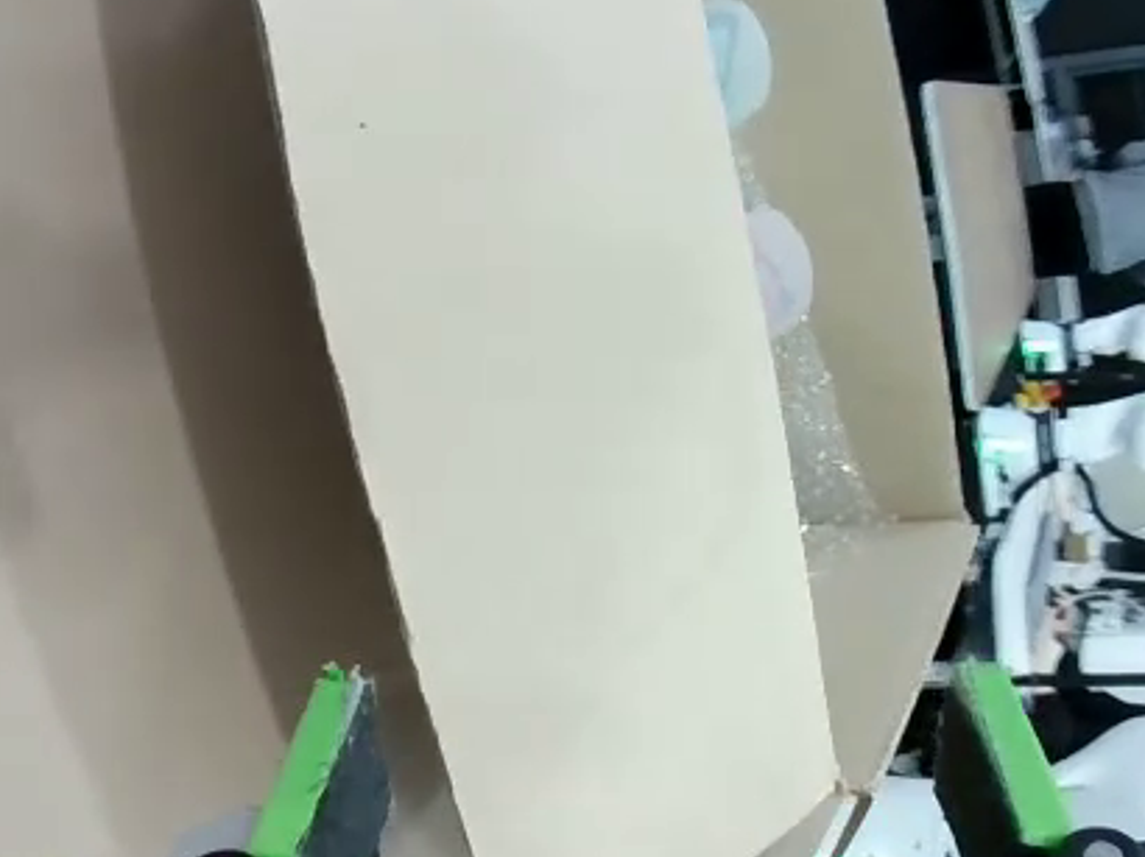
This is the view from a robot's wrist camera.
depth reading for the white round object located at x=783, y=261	20.0 inches
